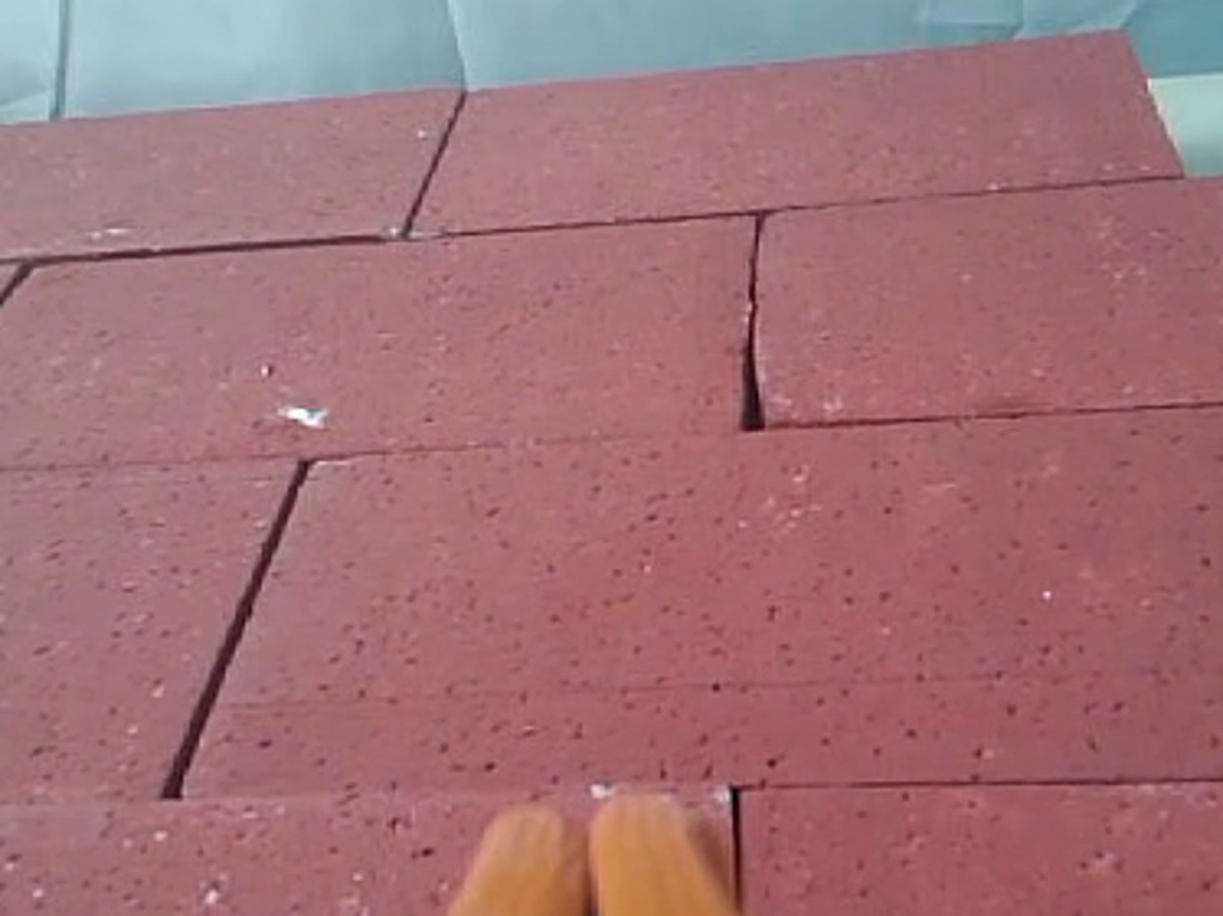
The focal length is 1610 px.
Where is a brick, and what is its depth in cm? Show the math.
Location: (1054, 109)
Edge pixels: (441, 164), (1151, 104)
Apparent span = sqrt((1151 - 441)**2 + (164 - 104)**2) = 713 px
Real span ~ 23.4 cm
Depth = focal length * real span / apparent span = 1610 * 23.4 / 713 = 52.8 cm
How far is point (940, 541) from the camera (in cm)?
35.6
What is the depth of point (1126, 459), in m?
0.371
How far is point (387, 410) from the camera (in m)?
0.432
